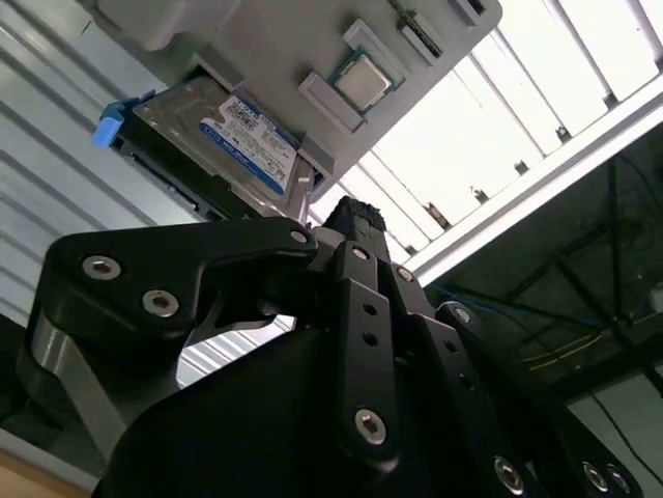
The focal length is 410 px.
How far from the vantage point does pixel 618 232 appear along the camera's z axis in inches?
50.54

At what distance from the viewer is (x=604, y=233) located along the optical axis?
127.2 centimetres

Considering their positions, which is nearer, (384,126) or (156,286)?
(156,286)

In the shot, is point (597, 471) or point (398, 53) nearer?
point (597, 471)

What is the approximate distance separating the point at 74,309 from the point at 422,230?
0.343 m

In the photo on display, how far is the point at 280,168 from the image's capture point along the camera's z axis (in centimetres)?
26.3

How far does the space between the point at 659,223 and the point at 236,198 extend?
1517 mm

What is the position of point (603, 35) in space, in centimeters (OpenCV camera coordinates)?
(20.0, -15.4, 29.7)

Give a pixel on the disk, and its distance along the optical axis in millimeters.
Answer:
(243,145), 243 millimeters

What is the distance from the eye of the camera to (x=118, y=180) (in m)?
0.366

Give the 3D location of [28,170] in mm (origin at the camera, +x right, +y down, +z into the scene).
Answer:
(-269, -68, 363)

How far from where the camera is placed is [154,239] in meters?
0.085

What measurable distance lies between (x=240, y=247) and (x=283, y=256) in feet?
0.039

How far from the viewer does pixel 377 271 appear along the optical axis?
13.1 centimetres

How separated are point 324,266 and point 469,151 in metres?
0.271

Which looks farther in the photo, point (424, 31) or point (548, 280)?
point (548, 280)

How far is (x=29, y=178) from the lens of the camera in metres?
0.367

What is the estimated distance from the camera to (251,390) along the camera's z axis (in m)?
0.069
